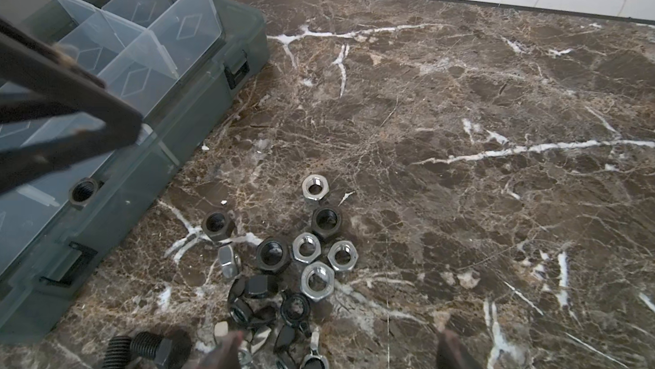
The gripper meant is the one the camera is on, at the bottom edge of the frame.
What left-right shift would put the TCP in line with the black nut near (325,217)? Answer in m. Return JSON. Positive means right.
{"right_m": -0.01}
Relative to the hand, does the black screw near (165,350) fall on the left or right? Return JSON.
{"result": "left"}
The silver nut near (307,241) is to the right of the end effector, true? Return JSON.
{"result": false}
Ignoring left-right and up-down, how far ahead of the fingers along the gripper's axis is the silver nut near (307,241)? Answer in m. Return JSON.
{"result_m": 0.13}
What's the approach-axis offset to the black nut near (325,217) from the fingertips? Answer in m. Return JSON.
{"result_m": 0.14}
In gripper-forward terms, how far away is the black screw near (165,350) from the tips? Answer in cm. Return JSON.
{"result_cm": 6}
